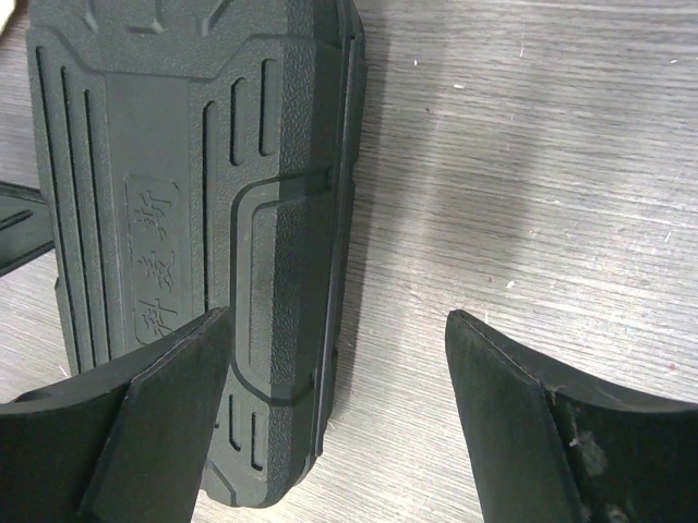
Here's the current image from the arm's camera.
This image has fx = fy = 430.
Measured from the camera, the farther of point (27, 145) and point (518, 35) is point (27, 145).
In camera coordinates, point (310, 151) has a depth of 148 mm.
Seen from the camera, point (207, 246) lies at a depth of 171 mm.
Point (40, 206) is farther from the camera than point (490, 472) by 141 mm.
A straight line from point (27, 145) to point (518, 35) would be 308 mm long.
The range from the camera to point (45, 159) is 193 mm.
